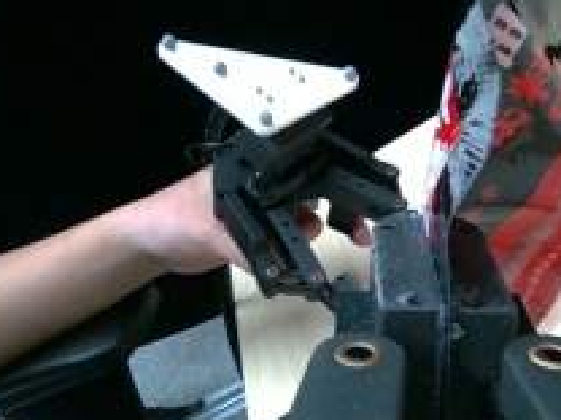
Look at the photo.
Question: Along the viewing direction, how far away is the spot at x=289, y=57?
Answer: Estimated at 1039 mm.

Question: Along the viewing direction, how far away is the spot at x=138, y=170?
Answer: Estimated at 1141 mm.

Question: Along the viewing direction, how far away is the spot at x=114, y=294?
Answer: Estimated at 425 mm.

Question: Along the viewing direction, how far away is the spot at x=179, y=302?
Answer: Estimated at 1380 mm.

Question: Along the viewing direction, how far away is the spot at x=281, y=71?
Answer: Estimated at 281 mm.

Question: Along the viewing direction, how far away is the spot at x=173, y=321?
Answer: Estimated at 1412 mm.

